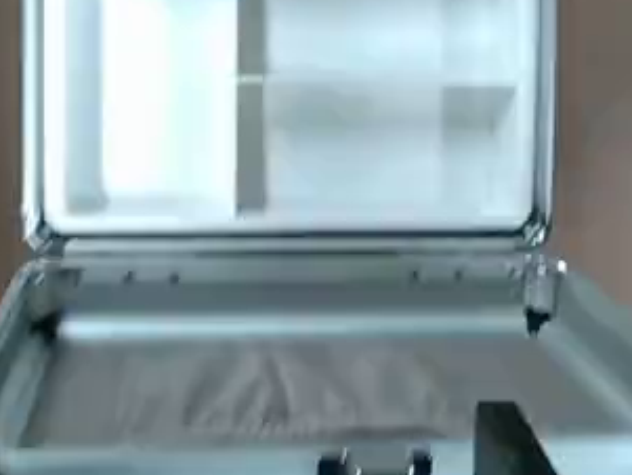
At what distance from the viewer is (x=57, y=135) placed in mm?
370

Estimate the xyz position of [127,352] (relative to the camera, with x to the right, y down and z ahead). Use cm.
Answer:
(-8.3, 5.0, 36.2)

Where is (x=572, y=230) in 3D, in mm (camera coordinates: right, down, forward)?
(164, -6, 533)

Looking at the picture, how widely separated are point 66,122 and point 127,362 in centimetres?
11.5

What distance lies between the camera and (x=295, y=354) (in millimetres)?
365

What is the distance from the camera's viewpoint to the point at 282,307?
383 millimetres

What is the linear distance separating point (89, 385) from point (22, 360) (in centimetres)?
2.9

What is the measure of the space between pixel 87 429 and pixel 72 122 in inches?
6.06

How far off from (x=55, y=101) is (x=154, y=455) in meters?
0.20

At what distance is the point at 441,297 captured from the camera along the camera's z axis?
393 mm

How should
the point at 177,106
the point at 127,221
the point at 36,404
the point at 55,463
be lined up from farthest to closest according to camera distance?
the point at 177,106 > the point at 127,221 > the point at 36,404 > the point at 55,463

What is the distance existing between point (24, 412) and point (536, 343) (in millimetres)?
223

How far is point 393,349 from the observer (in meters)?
0.37

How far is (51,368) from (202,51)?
0.17 meters

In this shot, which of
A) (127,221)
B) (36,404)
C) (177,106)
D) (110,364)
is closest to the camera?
(36,404)

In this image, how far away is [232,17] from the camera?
1.318ft

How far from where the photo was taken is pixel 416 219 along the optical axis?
40.1 cm

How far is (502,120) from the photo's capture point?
0.41 meters

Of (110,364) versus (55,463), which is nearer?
(55,463)

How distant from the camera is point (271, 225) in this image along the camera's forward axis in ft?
1.28

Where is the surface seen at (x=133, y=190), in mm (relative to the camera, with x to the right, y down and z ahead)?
(-93, -24, 411)

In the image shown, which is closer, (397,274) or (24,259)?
(397,274)
